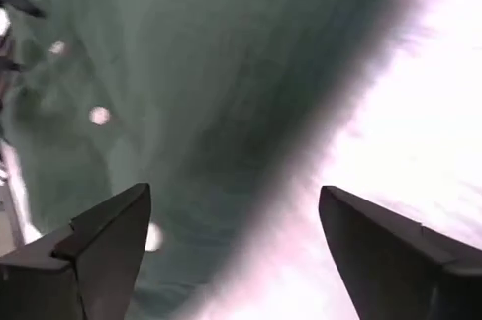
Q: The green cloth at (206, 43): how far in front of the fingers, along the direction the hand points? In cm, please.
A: About 8.9 cm along the axis.
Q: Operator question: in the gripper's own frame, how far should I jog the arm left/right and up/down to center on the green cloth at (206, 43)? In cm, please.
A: Shift 0.9 cm left and 4.5 cm up.
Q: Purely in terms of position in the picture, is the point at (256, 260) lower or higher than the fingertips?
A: In the picture, the point at (256, 260) appears lower than the fingertips.
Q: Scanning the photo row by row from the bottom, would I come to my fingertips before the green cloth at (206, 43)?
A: Yes.
